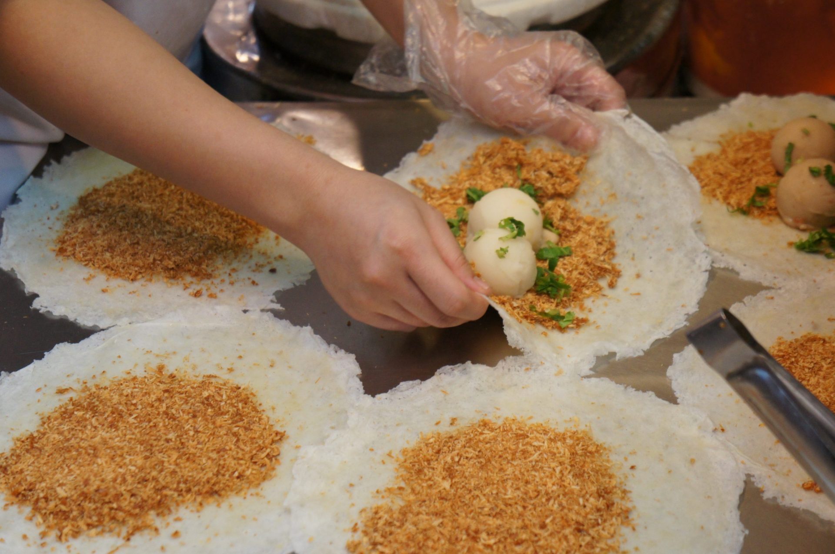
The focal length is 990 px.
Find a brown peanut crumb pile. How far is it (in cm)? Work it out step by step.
Location: (152, 231)
Edge pixels: (63, 225), (257, 238)
Span in the image = sqrt((257 - 63)**2 + (238 - 225)**2) = 194 px
True span ~ 12.5 cm
Distance = focal length * true span / span in the image = 990 * 12.5 / 194 = 63.8 cm
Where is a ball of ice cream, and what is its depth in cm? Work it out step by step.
Location: (504, 210)
Edge pixels: (471, 209), (541, 217)
Span in the image = sqrt((541 - 471)**2 + (217 - 209)**2) = 70 px
True span ~ 4.4 cm
Distance = focal length * true span / span in the image = 990 * 4.4 / 70 = 62.2 cm
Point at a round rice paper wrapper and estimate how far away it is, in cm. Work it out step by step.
Location: (636, 223)
Edge pixels: (452, 120), (690, 313)
Span in the image = sqrt((690 - 452)**2 + (313 - 120)**2) = 306 px
True span ~ 19.6 cm
Distance = focal length * true span / span in the image = 990 * 19.6 / 306 = 63.4 cm
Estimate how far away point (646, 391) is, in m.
0.570
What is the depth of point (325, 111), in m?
0.737
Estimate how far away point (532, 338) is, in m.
0.581
